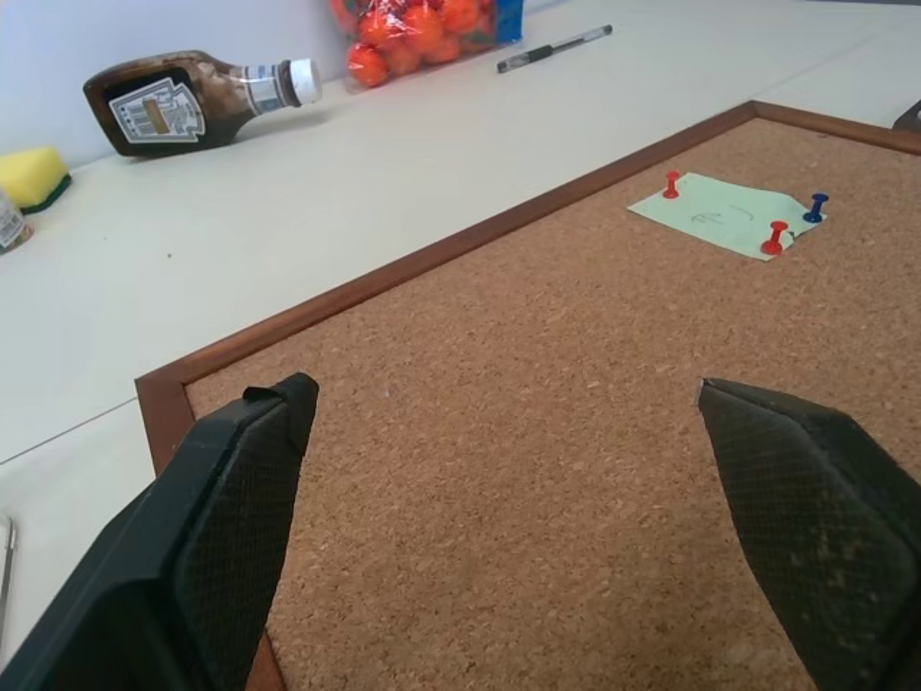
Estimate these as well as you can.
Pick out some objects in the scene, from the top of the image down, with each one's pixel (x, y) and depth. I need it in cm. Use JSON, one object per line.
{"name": "bag of orange fruit", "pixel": [390, 38], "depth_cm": 56.4}
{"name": "black pen", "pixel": [543, 52], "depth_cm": 56.1}
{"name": "brown sauce bottle", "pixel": [167, 104], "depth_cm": 49.2}
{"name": "yellow sponge", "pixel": [33, 179], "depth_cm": 46.0}
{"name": "green paper note", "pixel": [737, 219], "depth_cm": 26.5}
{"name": "red push pin", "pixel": [773, 246], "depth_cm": 24.4}
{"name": "cork board", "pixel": [510, 478], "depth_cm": 17.6}
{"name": "black object", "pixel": [828, 526], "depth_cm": 6.8}

